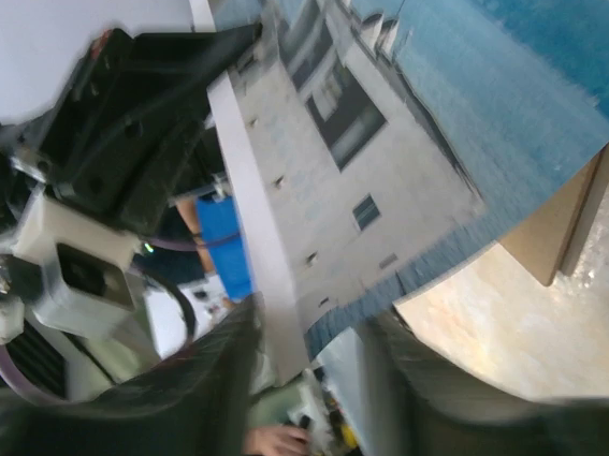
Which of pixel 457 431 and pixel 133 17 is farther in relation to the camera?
pixel 133 17

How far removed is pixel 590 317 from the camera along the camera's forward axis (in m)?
0.139

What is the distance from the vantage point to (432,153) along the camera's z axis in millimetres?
129

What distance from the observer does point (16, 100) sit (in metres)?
0.758

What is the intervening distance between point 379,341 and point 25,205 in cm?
24.3

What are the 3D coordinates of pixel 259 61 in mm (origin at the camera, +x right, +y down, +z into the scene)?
(-21, -78, 220)

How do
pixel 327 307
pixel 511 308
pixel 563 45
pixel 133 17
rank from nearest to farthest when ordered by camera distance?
pixel 563 45
pixel 327 307
pixel 511 308
pixel 133 17

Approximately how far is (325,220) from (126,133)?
0.138m

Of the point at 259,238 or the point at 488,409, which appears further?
the point at 259,238

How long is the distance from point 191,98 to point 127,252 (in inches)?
3.56

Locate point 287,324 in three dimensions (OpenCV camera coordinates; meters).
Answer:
(-0.005, 0.029, 0.139)

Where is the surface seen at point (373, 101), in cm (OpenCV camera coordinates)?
(2.3, -4.1, 15.2)

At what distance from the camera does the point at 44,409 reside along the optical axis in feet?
0.117

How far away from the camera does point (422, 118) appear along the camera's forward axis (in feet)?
0.443

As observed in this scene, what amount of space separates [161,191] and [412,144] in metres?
0.166

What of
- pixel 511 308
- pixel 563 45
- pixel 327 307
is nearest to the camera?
pixel 563 45

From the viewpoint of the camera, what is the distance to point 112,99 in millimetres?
242

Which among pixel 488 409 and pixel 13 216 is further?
pixel 13 216

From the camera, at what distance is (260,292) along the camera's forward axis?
0.152 meters

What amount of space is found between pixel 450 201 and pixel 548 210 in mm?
39

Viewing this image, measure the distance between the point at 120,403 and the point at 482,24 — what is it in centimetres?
12.6

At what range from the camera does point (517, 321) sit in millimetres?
181

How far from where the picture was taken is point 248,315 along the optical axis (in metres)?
0.118
